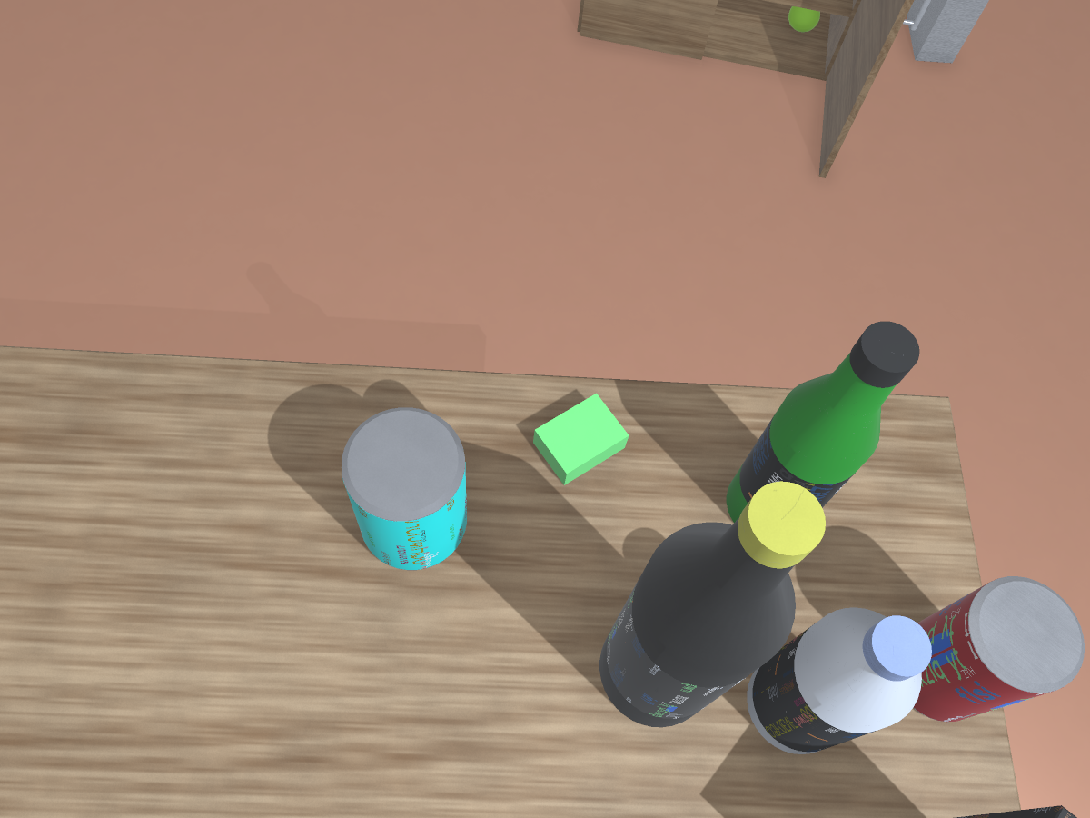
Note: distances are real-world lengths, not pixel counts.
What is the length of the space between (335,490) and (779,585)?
35.8 cm

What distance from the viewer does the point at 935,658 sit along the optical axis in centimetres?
58.2

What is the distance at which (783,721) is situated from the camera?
22.64 inches

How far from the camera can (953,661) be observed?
0.562 metres

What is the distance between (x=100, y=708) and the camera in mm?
605

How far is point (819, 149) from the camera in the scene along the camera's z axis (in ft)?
6.832

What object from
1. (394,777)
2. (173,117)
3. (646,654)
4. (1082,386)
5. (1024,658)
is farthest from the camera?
(173,117)

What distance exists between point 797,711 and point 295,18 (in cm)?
204.4

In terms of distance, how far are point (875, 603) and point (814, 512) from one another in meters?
0.337

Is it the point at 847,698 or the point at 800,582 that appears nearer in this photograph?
the point at 847,698

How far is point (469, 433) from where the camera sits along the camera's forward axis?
0.704 metres

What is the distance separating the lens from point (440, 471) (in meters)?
0.571

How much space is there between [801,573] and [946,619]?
11.6 centimetres

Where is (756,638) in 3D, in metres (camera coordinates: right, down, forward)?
(0.097, 0.105, 0.439)

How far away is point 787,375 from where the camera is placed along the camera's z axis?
1.831 meters

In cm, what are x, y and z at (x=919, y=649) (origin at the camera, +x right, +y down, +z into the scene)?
(18.6, 11.9, 47.5)

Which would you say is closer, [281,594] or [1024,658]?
[1024,658]
